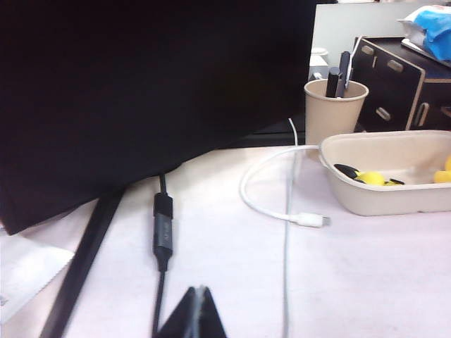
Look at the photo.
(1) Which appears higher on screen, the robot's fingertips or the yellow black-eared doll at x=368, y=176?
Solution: The yellow black-eared doll at x=368, y=176
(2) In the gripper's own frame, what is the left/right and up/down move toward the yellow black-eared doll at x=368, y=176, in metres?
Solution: 0.153 metres to the right; 0.093 metres down
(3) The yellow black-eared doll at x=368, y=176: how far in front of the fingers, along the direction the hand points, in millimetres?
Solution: About 233 millimetres
